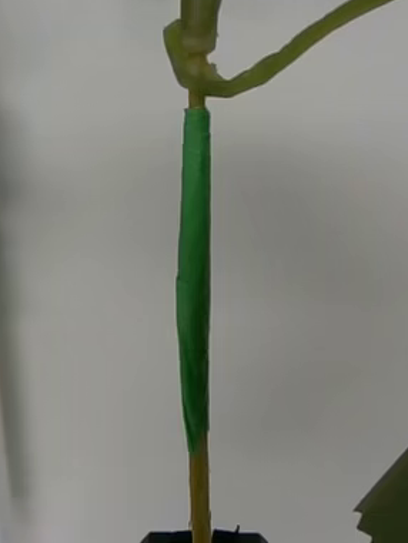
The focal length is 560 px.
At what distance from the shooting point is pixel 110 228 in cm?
32.5

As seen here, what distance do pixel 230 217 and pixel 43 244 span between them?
0.109m

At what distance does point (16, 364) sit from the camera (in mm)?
333

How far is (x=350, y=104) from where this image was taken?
1.075 feet

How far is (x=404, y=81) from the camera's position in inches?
12.95

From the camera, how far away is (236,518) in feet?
1.202

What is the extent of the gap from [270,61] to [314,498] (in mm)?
278

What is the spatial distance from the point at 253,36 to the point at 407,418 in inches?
10.21

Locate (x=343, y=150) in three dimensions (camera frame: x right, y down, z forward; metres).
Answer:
(0.083, -0.072, 0.332)

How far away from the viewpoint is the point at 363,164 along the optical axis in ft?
1.098

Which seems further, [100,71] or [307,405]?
[307,405]

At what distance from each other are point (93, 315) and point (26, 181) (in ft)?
0.283

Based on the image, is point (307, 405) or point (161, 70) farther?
point (307, 405)

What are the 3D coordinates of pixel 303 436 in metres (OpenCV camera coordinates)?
(0.064, 0.107, 0.362)

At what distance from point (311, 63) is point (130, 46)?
104mm

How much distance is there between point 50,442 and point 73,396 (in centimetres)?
3.3

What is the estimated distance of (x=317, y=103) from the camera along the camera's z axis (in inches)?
12.81

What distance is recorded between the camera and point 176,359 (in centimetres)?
34.3

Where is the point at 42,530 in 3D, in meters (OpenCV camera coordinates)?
(-0.102, 0.165, 0.353)

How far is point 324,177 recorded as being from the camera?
1.094 ft

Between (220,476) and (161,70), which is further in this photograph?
(220,476)
